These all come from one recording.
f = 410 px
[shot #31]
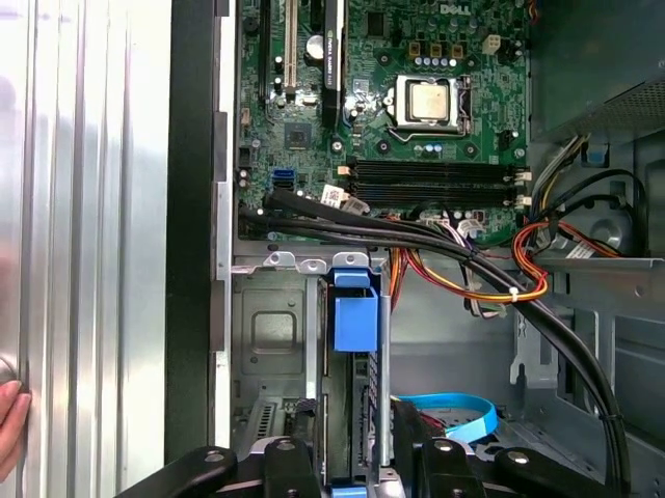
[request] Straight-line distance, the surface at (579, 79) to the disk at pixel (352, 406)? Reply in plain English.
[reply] approx 28.1 centimetres
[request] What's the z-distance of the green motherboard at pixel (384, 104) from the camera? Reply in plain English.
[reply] Depth: 33.9 centimetres.
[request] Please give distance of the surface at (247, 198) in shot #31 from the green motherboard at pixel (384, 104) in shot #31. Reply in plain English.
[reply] Approximately 13.7 centimetres.
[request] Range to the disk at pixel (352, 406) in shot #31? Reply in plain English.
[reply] Looks like 20.2 centimetres.
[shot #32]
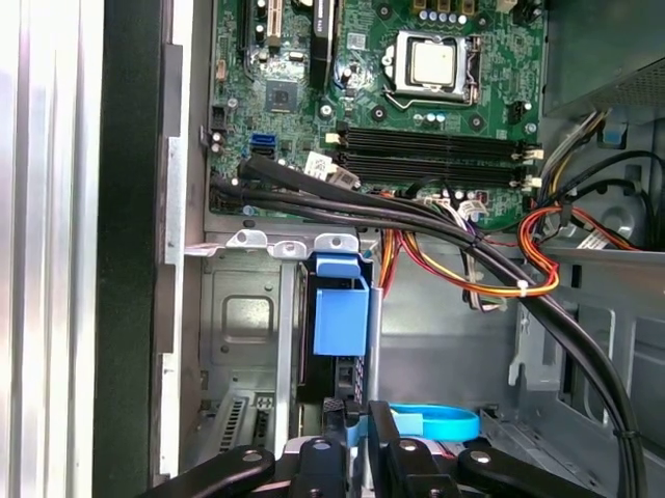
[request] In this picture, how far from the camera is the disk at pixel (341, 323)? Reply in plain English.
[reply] Estimated at 16.1 centimetres.
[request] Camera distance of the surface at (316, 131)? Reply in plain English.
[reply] 29.6 centimetres, roughly.
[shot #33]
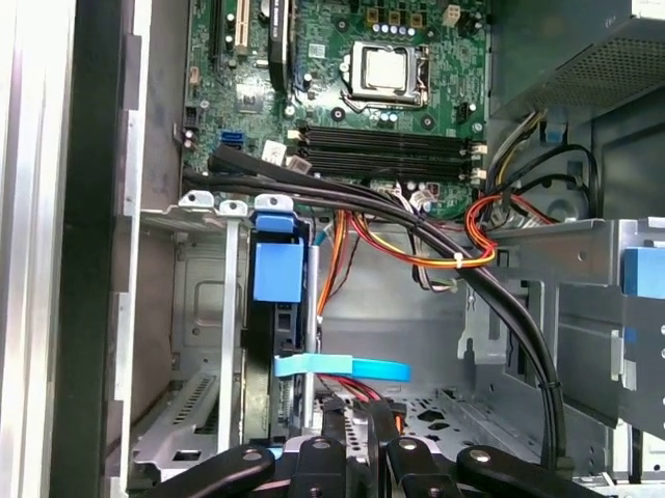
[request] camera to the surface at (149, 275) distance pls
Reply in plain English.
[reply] It's 26.5 centimetres away.
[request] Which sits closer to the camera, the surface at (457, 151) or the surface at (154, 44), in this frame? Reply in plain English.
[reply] The surface at (154, 44), it seems.
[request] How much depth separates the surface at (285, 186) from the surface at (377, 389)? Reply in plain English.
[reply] Approximately 9.1 centimetres.
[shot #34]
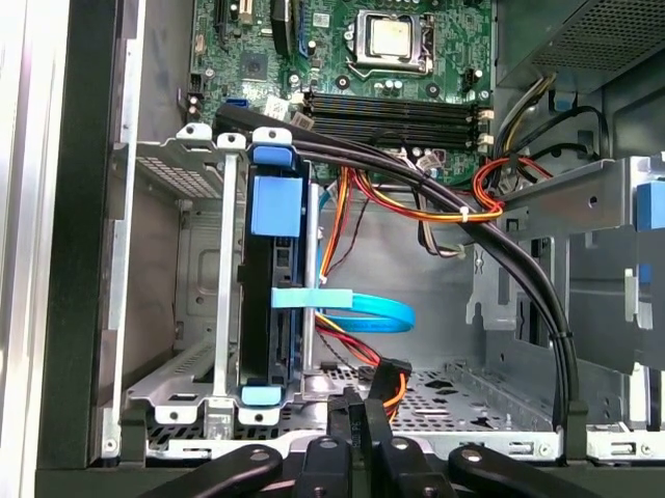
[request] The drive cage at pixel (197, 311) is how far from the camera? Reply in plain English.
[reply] It's about 32.5 centimetres away.
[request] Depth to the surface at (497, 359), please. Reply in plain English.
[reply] Maybe 31.8 centimetres.
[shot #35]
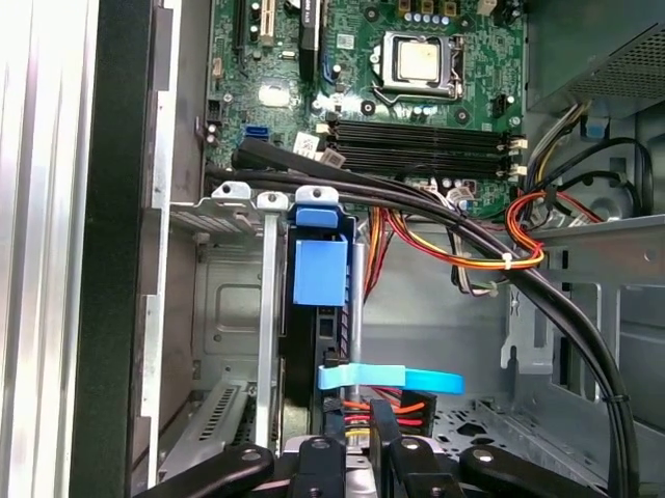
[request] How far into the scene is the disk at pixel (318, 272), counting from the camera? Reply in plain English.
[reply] The disk at pixel (318, 272) sits about 16.5 centimetres away.
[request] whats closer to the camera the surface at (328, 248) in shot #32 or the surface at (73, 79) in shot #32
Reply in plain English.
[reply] That's the surface at (328, 248) in shot #32.
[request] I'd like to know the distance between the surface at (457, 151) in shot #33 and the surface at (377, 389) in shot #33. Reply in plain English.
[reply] Roughly 20.9 centimetres.
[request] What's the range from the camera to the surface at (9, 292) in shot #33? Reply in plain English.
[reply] The surface at (9, 292) in shot #33 sits about 31.8 centimetres away.
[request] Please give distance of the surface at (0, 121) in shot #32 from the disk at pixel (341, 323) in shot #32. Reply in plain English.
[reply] Looks like 29.8 centimetres.
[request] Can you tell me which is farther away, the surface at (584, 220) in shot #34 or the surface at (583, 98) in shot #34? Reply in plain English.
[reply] The surface at (583, 98) in shot #34 is further away.
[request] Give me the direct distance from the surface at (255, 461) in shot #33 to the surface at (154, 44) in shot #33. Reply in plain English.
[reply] About 23.5 centimetres apart.
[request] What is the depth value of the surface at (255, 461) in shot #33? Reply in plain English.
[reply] Estimated at 10.2 centimetres.
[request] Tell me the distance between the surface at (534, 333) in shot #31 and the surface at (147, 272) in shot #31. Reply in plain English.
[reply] approx 31.1 centimetres
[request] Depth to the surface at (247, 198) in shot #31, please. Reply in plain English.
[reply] I'd estimate 33.1 centimetres.
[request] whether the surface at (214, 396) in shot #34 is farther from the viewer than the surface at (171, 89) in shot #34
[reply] No
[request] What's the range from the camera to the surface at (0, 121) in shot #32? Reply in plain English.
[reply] Close to 28.9 centimetres.
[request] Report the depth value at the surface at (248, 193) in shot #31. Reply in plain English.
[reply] The camera is 33.1 centimetres from the surface at (248, 193) in shot #31.
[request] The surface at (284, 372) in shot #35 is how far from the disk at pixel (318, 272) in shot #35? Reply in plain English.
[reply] 4.4 centimetres or so.
